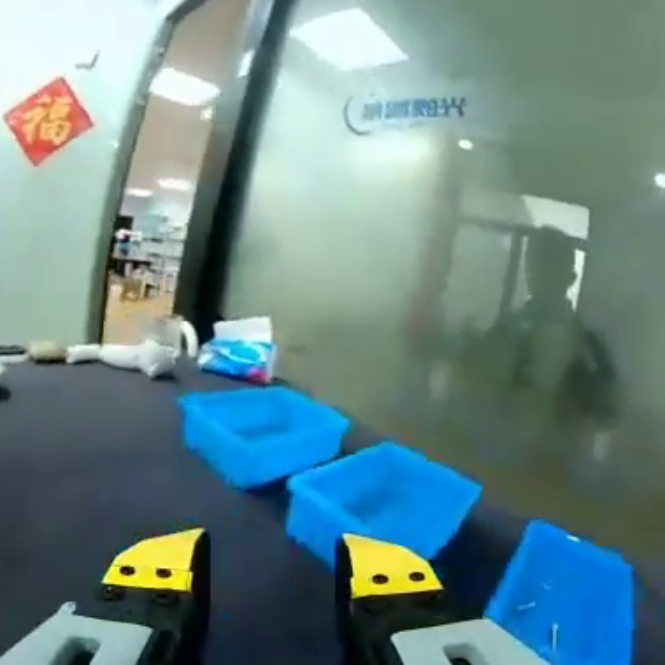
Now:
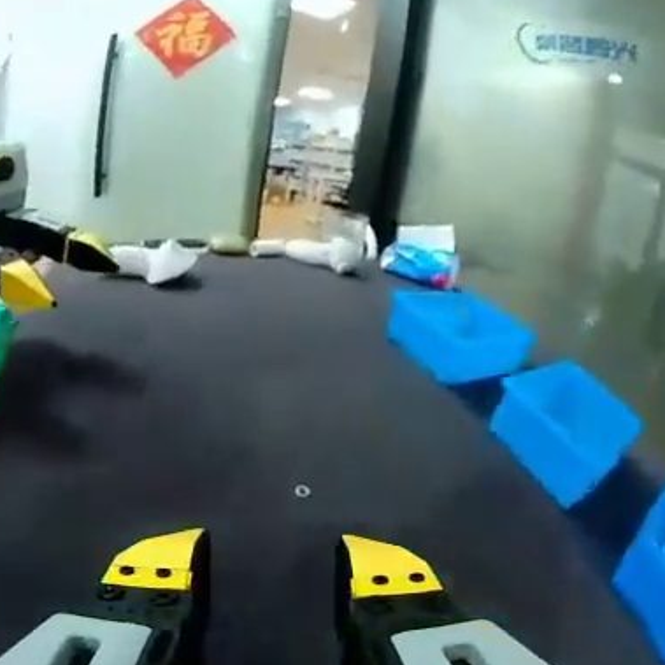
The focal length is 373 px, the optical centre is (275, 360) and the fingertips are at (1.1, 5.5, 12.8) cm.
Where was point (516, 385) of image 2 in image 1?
[306, 484]
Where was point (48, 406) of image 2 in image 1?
out of view
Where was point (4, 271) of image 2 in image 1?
out of view
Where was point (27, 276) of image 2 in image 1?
out of view
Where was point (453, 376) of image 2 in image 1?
[249, 478]
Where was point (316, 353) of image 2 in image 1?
[103, 466]
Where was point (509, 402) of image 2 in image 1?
[299, 504]
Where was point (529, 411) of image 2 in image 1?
[324, 509]
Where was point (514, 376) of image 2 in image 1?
[308, 473]
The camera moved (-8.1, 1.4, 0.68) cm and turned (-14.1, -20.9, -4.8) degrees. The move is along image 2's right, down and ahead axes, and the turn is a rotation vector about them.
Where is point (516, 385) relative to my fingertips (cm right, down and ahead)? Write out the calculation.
Same point in image 1: (306, 484)
Lens distortion: too large to triangulate
Depth: about 26.7 cm
Right of the camera: about 20.4 cm
Down from the camera: about 2.0 cm
From the fingertips = (right, down, depth) - fingertips = (20.4, 2.0, 26.7) - (1.1, 5.5, 12.8) = (19.3, -3.5, 13.9) cm
Between the fingers? no
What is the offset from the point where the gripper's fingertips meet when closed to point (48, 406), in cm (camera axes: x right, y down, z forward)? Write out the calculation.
Same point in image 1: out of view, so can't triangulate
Depth: about 23.9 cm
Right of the camera: about -16.9 cm
Down from the camera: about 3.4 cm
From the fingertips = (right, down, depth) - fingertips = (-16.9, 3.4, 23.9) - (1.1, 5.5, 12.8) = (-18.0, -2.1, 11.1) cm
Between the fingers? no
